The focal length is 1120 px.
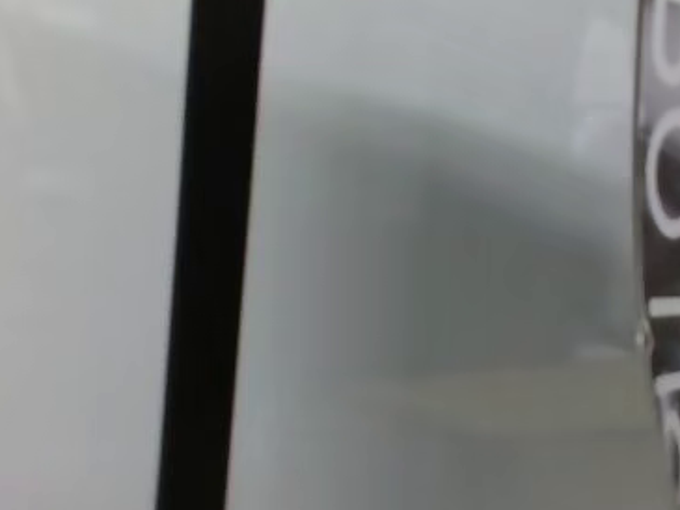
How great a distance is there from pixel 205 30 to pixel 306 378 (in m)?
0.08

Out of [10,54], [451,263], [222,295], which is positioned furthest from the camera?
[451,263]

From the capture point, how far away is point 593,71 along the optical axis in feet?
0.92

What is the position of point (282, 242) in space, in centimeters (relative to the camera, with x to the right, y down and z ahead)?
(-1.2, -0.2, 23.6)

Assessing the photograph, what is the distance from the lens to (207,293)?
0.23 metres

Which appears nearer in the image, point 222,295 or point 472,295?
point 222,295

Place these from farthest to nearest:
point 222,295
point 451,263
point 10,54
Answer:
point 451,263 → point 222,295 → point 10,54

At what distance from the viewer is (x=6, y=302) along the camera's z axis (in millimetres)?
206

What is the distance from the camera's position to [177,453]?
8.99 inches

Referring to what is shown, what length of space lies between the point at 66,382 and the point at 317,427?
0.193ft

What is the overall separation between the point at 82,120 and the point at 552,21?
0.391ft

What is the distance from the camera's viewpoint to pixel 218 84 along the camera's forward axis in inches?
8.77

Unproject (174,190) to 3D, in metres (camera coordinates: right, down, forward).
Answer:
(-0.032, -0.012, 0.220)

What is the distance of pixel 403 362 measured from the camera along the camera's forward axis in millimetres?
259

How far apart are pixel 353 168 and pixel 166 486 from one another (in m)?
0.08

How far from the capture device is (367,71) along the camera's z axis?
0.796 feet

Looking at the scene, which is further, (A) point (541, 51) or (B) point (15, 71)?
(A) point (541, 51)

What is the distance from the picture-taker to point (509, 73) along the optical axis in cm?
26.6

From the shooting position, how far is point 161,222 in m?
0.22

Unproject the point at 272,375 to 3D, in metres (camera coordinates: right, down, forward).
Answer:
(-0.014, 0.026, 0.240)

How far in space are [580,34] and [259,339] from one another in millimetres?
112

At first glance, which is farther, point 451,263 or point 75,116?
point 451,263
